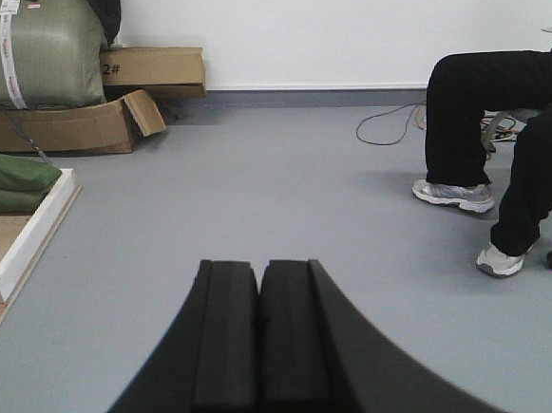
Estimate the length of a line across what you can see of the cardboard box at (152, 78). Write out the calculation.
Actual size ≈ 25.4 cm
Edges: (152, 47), (152, 96)
Size in pixels = 96 - 47 = 49 px
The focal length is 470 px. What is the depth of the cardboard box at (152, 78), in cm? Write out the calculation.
Distance from the camera = focal length × actual size / size in pixels = 470 × 25.4 / 49 = 243.6 cm
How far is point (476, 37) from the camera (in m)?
2.453
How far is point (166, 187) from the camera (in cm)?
191.7
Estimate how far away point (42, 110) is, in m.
2.025
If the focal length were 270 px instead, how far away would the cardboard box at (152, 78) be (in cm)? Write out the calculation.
Distance from the camera = focal length × actual size / size in pixels = 270 × 25.4 / 49 = 140.0 cm
